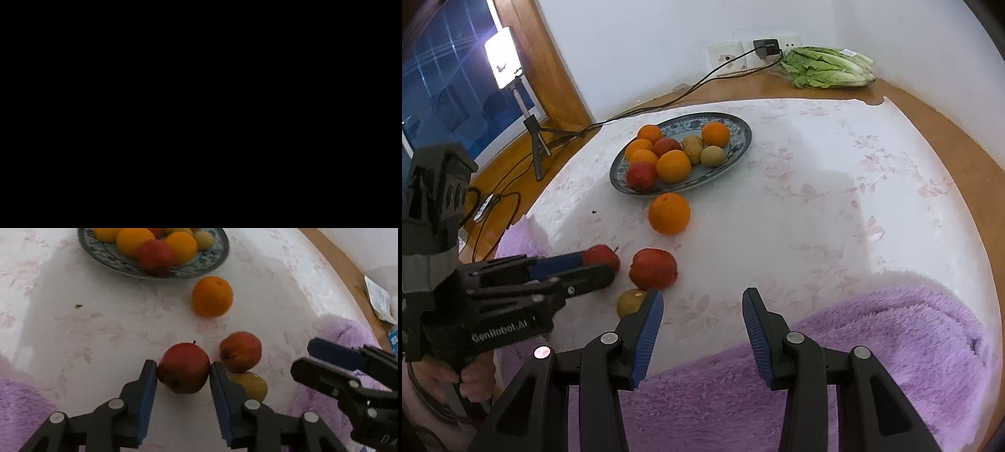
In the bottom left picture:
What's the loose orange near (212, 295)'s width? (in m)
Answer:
0.035
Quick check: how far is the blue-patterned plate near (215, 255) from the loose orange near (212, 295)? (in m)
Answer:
0.077
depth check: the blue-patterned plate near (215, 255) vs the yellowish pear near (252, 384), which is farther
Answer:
blue-patterned plate
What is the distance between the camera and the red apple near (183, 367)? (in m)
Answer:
0.110
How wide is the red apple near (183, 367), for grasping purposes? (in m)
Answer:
0.030
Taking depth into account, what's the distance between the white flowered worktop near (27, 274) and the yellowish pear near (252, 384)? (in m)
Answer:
0.223
